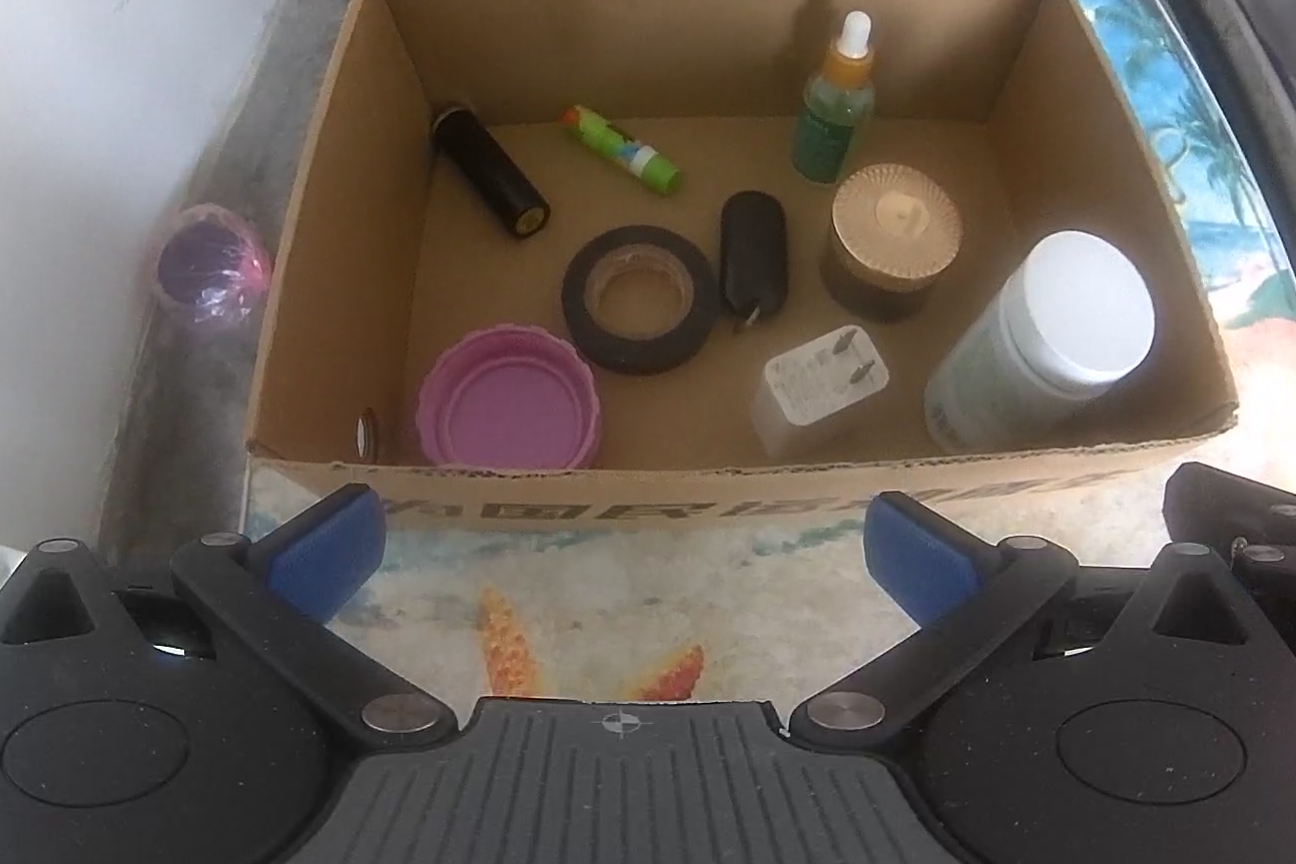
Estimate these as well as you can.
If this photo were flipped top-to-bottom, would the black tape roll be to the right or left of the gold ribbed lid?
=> left
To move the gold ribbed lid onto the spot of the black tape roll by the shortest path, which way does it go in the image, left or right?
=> left
